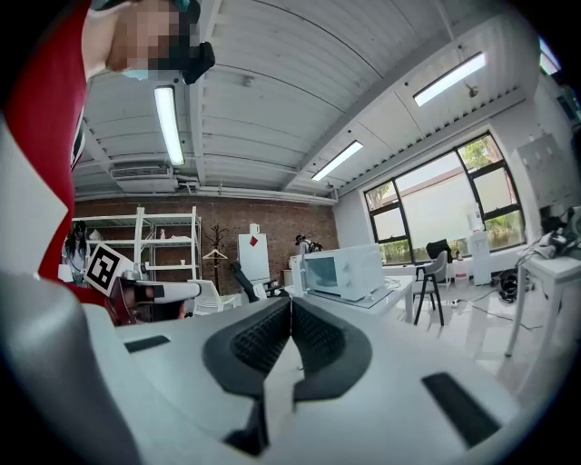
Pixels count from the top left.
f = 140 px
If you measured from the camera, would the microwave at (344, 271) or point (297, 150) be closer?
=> The closer one is the microwave at (344, 271).
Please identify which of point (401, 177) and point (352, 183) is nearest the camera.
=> The nearer one is point (401, 177).
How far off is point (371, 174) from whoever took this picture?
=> 3.02 m from the camera.
